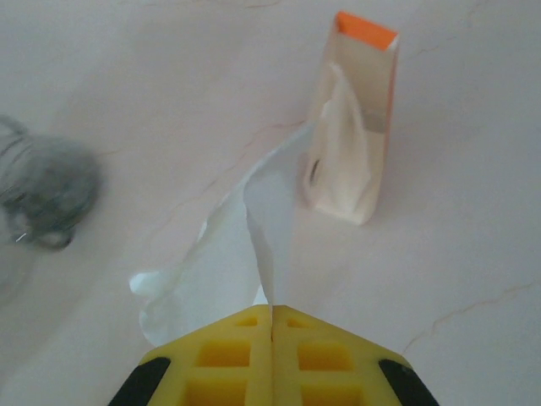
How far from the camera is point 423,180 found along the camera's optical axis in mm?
346

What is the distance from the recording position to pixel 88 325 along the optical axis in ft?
1.125

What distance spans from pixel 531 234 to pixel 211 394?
0.375 meters

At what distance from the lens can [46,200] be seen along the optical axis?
323mm

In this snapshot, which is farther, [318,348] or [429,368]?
[429,368]

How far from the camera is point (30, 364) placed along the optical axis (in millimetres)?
339

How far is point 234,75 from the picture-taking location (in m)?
0.399

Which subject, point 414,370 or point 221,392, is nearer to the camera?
point 221,392

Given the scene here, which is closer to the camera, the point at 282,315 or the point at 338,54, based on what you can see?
the point at 282,315

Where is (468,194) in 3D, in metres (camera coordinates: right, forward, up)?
(0.205, 0.338, 0.008)

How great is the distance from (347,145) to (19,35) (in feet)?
1.551

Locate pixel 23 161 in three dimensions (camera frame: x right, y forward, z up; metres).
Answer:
(-0.297, 0.397, 0.050)

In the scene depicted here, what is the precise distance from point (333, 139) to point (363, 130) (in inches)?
1.16

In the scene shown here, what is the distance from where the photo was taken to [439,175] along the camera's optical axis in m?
0.346

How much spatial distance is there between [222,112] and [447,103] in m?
0.253

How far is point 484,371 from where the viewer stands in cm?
29.7

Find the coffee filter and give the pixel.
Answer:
[245,237]

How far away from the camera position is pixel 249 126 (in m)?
0.381
